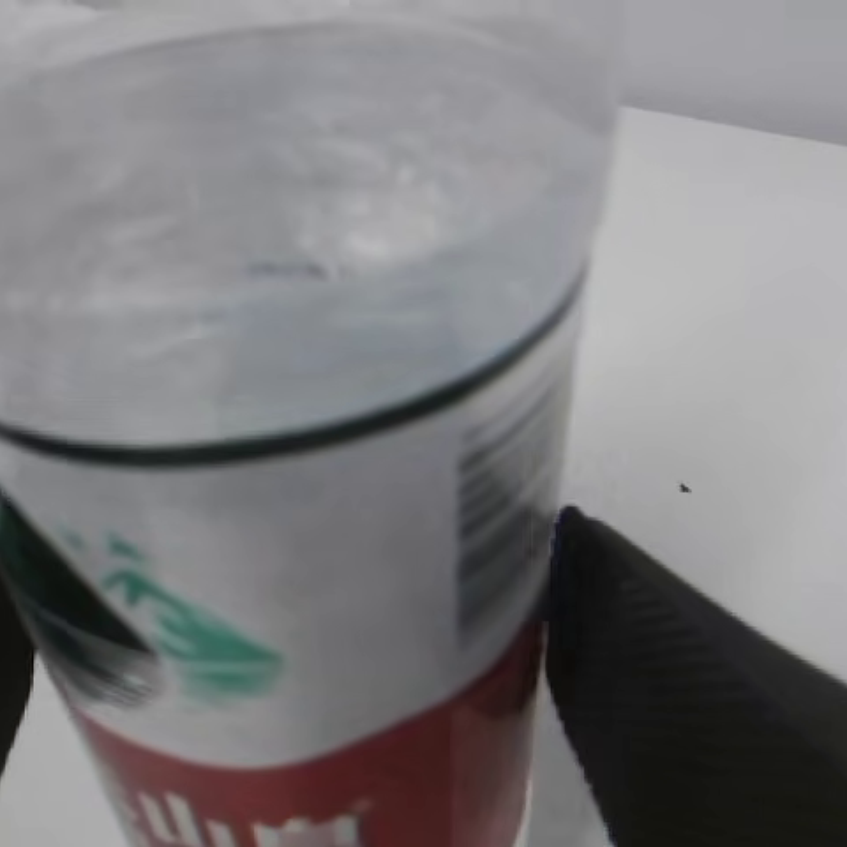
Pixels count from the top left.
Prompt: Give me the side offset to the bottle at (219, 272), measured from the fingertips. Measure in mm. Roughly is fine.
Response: Looks like 22 millimetres left.

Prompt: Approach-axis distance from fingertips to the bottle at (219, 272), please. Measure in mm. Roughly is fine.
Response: 211 millimetres in the pointing direction.

